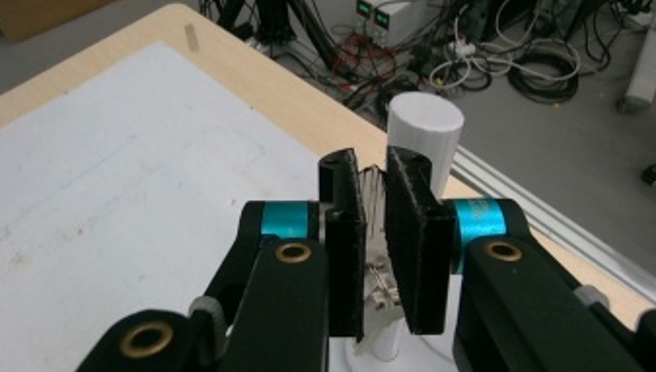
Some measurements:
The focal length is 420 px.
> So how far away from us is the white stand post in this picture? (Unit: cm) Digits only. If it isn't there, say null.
10.7
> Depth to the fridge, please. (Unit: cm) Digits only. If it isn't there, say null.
null
